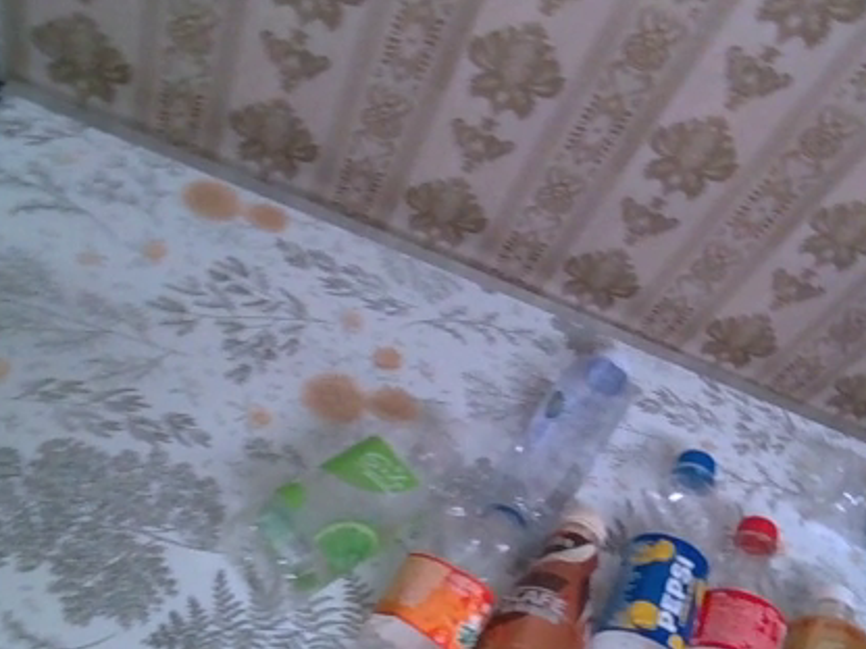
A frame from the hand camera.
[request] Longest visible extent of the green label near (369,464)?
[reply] 0.045 meters
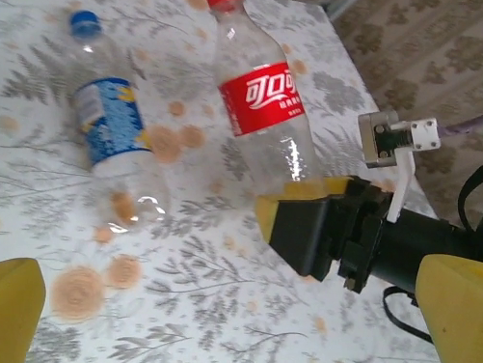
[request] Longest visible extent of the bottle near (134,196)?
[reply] 0.228 meters
